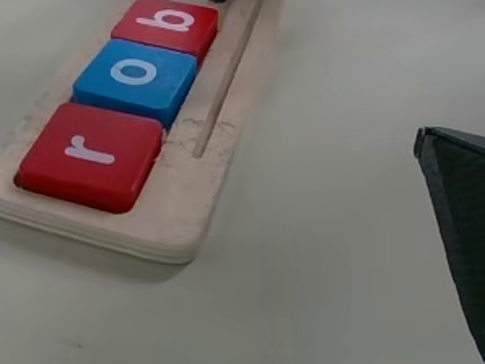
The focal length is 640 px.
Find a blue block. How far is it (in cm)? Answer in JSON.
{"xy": [135, 78], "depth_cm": 19.0}
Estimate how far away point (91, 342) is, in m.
0.138
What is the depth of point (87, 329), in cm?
14.1
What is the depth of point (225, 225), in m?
0.166
